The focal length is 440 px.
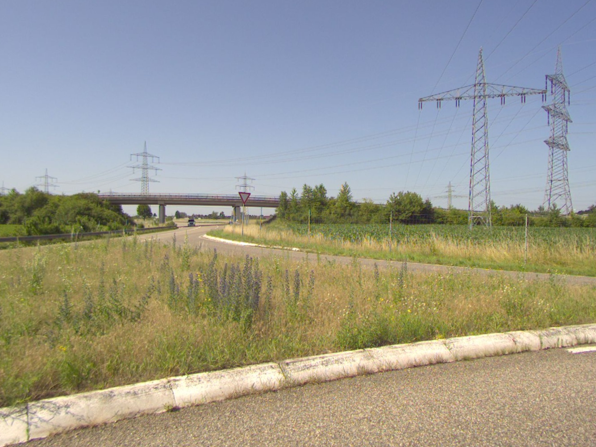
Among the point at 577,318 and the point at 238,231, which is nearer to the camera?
the point at 577,318

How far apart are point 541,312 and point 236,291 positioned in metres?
4.13

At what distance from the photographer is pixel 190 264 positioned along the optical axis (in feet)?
33.4

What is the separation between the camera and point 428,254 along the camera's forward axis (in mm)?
17757

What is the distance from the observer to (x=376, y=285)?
818 centimetres

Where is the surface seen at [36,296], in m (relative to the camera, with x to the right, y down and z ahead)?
(-4.07, 1.10, 6.60)

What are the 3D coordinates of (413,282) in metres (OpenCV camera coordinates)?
(2.15, 1.07, 8.43)

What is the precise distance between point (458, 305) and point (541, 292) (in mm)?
2201

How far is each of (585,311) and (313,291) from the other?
3.74m

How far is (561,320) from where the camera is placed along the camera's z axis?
615 centimetres

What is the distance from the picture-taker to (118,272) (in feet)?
29.1

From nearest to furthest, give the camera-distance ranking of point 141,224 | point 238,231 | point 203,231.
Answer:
point 238,231 < point 203,231 < point 141,224

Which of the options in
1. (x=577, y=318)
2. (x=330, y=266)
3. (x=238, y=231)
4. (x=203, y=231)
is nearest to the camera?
(x=577, y=318)

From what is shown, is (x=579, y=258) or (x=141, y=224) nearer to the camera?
(x=579, y=258)

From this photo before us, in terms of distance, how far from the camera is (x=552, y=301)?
264 inches

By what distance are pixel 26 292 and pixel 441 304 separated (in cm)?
617

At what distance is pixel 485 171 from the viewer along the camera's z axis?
77216 millimetres

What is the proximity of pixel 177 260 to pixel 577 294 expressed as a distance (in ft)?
26.9

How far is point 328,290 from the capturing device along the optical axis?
7.38 m

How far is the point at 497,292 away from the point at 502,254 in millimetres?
11769

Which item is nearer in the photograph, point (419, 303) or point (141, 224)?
point (419, 303)

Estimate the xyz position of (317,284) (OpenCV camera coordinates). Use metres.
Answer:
(0.35, 1.09, 8.19)

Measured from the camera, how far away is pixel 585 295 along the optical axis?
710cm
